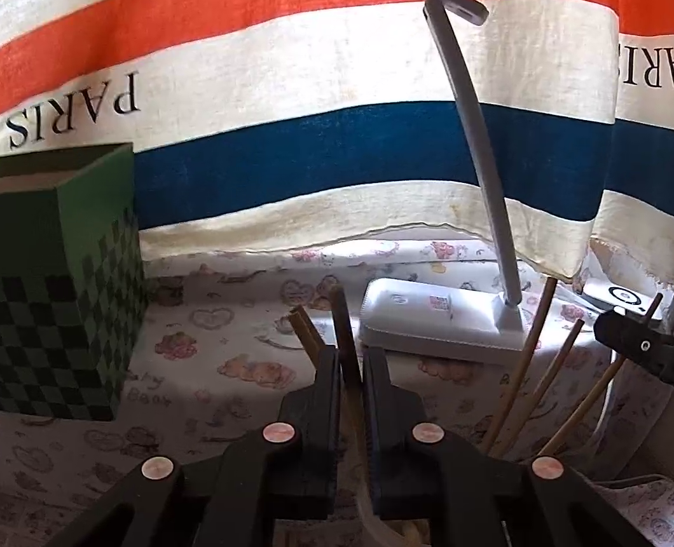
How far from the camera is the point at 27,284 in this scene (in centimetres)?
13.8

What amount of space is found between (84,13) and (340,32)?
19.2 centimetres

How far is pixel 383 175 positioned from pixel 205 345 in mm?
187

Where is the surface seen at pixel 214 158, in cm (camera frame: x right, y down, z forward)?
(-9.4, -8.7, 28.0)

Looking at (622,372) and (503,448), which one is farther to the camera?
(622,372)

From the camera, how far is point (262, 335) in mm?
278

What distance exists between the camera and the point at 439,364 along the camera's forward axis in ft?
0.858

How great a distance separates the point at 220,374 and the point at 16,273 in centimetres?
13.9

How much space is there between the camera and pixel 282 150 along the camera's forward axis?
28.2 cm

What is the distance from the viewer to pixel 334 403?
94 mm

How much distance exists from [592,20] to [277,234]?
10.93 inches

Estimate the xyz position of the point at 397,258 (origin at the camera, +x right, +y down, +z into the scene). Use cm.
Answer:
(5.4, -1.3, 34.8)

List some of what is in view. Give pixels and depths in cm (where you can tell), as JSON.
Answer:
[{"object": "dark brown chopstick", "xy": [345, 334]}, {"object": "striped curtain", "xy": [285, 23], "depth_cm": 23.8}, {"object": "green checked box", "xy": [11, 290], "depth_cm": 13.7}, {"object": "white desk lamp", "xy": [444, 321], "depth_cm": 27.3}, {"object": "pale holder", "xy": [386, 534], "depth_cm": 18.5}]

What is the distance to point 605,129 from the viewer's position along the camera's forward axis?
19.3 cm

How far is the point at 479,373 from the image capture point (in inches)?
10.33

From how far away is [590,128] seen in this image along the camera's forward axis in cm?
19.2

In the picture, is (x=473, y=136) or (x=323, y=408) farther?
(x=473, y=136)

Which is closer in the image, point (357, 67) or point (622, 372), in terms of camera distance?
point (357, 67)
